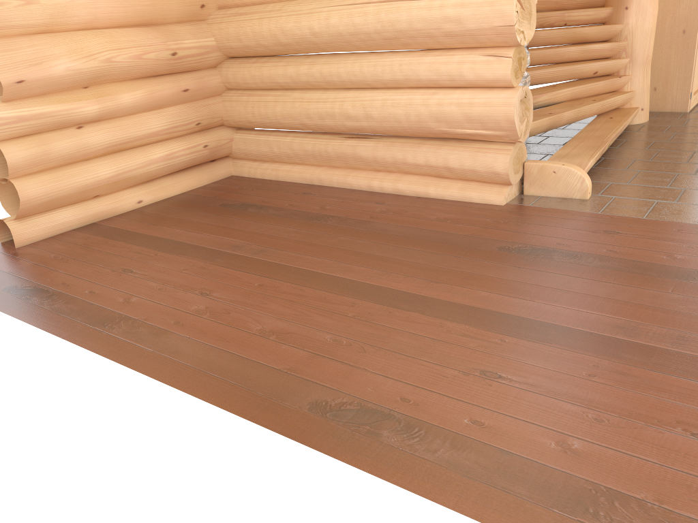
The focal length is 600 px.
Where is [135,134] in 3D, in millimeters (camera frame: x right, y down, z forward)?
(-1933, -1150, 5469)

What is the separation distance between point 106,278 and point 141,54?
7.54 feet

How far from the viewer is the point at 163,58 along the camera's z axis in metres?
5.49

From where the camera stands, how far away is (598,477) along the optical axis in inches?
79.7

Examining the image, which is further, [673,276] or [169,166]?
[169,166]

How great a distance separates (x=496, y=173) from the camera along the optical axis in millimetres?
4708

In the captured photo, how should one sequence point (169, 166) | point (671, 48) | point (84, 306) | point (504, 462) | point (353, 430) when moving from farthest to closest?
point (671, 48) → point (169, 166) → point (84, 306) → point (353, 430) → point (504, 462)

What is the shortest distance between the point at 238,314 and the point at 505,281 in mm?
1529

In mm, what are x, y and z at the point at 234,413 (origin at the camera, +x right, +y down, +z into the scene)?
(-482, 636, 2535)

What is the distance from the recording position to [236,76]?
5987 millimetres

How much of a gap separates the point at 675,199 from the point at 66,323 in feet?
14.0

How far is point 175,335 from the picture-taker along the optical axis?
10.6 ft

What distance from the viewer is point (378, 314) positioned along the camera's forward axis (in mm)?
3242

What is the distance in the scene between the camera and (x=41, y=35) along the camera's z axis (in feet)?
15.5

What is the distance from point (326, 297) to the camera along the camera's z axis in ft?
11.5

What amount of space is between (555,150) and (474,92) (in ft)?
6.55

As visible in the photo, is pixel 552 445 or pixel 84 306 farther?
pixel 84 306

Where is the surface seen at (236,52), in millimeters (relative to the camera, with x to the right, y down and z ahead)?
(-1102, -2041, 5905)

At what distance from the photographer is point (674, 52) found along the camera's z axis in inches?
288

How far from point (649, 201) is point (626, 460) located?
3.00m

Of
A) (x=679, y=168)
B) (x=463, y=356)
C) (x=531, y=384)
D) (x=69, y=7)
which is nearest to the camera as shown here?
(x=531, y=384)

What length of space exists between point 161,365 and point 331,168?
10.6 feet

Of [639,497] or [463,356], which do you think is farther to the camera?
[463,356]
